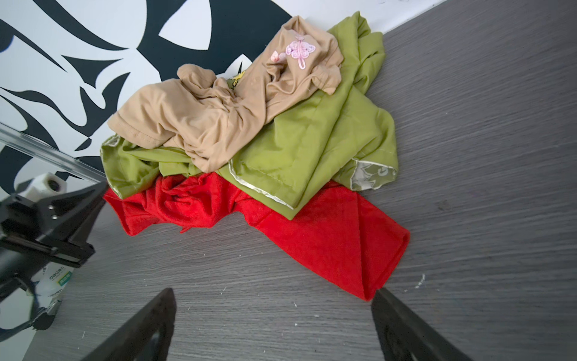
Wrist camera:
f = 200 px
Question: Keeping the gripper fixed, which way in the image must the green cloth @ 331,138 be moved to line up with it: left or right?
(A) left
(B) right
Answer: A

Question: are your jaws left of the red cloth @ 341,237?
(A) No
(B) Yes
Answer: B

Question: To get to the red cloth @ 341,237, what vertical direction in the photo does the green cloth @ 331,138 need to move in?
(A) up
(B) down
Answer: B

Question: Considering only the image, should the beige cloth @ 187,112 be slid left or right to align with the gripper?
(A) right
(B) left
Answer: A

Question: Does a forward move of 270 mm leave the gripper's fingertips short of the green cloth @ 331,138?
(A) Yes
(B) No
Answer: B

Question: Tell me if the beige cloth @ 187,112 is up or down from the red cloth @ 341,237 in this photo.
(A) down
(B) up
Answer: B

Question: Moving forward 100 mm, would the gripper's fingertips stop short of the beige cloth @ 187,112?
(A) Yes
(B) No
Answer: A

